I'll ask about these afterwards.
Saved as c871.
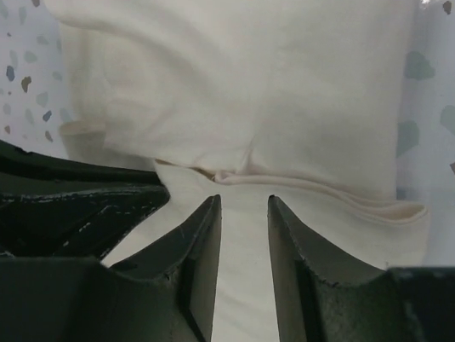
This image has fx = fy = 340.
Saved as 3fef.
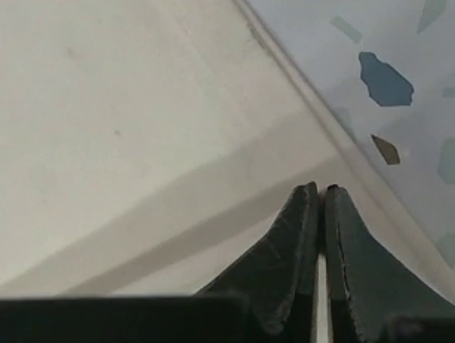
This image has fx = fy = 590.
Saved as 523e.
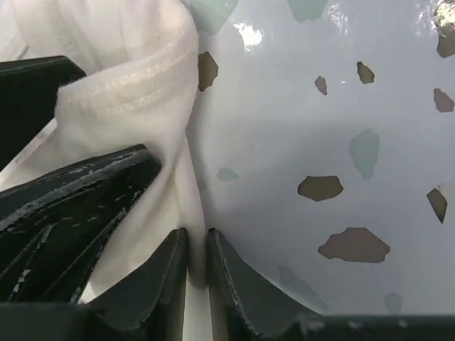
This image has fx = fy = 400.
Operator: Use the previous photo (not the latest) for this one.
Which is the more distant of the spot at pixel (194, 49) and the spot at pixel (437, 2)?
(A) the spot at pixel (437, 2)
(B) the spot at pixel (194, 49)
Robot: (B) the spot at pixel (194, 49)
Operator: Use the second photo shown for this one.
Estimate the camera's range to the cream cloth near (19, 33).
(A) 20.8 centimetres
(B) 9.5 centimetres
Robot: (A) 20.8 centimetres
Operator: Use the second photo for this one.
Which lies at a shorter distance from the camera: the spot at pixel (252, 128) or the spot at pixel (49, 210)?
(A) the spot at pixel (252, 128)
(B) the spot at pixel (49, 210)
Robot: (A) the spot at pixel (252, 128)
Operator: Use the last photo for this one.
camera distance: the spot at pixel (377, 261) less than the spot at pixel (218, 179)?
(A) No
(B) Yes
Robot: (B) Yes
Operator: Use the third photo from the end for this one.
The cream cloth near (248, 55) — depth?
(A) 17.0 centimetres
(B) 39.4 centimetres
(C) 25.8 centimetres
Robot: (A) 17.0 centimetres
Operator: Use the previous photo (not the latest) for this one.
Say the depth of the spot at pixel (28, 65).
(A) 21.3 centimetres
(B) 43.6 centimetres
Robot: (A) 21.3 centimetres
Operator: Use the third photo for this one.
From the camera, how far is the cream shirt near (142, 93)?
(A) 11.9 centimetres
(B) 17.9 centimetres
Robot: (A) 11.9 centimetres
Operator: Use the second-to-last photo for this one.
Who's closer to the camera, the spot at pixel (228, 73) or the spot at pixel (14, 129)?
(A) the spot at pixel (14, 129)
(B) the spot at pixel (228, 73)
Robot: (B) the spot at pixel (228, 73)
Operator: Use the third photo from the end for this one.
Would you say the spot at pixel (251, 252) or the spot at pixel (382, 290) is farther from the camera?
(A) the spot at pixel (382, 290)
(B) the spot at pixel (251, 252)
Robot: (B) the spot at pixel (251, 252)
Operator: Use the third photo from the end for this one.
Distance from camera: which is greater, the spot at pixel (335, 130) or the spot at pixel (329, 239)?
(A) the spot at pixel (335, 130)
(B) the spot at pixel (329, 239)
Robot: (B) the spot at pixel (329, 239)
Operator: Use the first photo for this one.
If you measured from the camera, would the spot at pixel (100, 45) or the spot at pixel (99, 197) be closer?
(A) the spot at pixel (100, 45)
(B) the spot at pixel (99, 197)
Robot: (B) the spot at pixel (99, 197)
